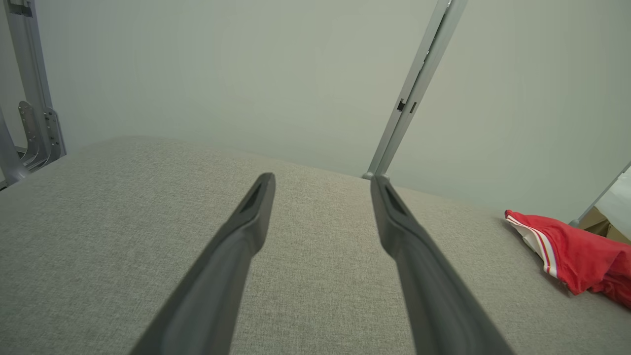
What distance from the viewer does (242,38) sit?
1.883ft

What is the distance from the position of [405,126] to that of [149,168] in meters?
0.670

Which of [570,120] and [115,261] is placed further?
[570,120]

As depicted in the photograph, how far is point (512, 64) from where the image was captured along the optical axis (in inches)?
26.36

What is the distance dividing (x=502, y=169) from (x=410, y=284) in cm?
100.2

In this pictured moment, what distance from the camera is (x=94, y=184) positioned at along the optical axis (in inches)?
10.83

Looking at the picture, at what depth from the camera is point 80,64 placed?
54.8 cm

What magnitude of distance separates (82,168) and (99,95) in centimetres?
43.6

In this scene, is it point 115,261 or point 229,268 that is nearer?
point 229,268

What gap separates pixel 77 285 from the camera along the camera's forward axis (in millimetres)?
182

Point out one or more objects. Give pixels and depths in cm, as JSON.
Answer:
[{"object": "garment", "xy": [572, 254], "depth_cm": 33.8}]

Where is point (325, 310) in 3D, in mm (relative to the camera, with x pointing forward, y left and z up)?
(221, -8, -128)

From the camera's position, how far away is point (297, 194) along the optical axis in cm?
36.7

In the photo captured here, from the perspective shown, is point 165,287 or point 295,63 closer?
point 165,287

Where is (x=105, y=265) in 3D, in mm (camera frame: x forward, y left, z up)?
(202, 184, -81)

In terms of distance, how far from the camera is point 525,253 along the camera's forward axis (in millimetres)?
392

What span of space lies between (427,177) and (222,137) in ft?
2.233

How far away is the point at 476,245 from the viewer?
37.0cm
